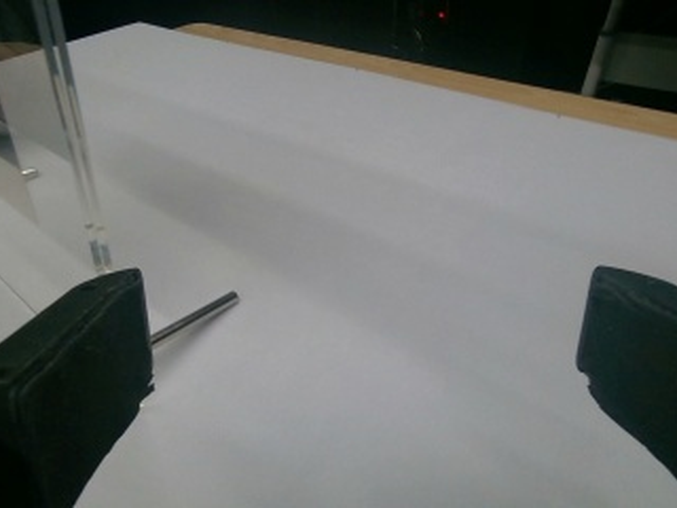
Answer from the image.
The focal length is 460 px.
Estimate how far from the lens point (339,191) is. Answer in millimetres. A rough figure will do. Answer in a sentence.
From the viewpoint of this photo, point (339,191) is 298 millimetres away.
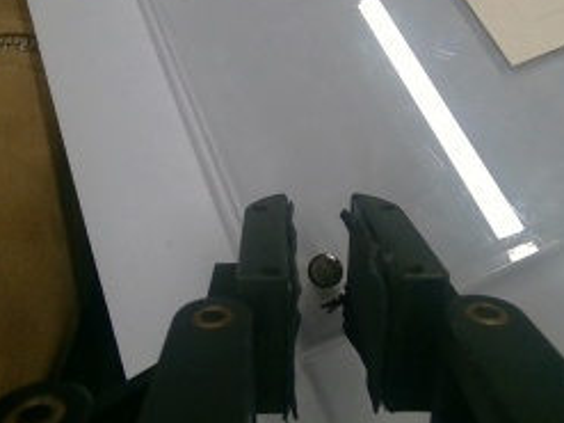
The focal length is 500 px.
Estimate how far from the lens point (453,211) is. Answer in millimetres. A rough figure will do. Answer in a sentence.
From the viewpoint of this photo, point (453,211) is 128 millimetres away.
